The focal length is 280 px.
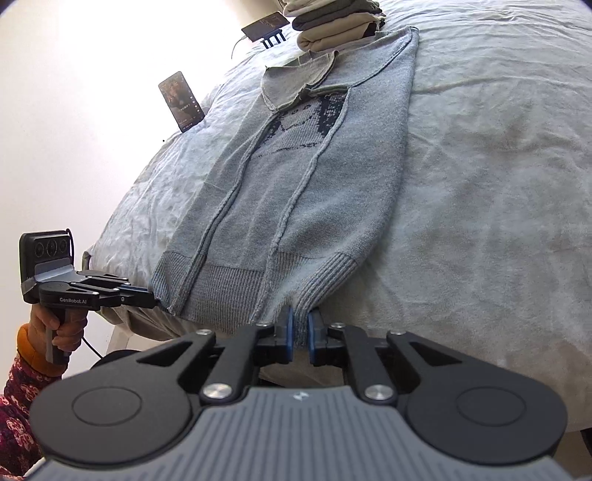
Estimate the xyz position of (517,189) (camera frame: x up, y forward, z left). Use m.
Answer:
(0.041, 0.152, -0.161)

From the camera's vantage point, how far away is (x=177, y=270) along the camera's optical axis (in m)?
0.29

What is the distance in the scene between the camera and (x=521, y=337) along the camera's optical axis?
11.2cm

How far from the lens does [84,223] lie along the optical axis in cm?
93.7

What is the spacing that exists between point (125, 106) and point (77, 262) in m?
0.79

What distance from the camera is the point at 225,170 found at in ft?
1.17

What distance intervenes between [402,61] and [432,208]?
263mm

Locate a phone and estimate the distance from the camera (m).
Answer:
[181, 101], 0.594 m

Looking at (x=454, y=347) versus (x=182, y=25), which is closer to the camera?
(x=454, y=347)

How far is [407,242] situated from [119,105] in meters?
1.44

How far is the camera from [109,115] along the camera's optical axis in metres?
0.97

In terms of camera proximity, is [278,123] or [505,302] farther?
[278,123]

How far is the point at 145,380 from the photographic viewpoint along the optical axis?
5.4 centimetres

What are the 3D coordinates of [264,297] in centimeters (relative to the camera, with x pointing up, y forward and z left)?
(-4.0, 20.7, 2.6)

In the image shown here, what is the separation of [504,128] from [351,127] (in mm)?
158

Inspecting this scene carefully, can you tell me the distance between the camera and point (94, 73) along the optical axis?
853mm

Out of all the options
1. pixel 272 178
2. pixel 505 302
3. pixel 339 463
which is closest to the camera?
pixel 339 463

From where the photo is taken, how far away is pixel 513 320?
11.9cm
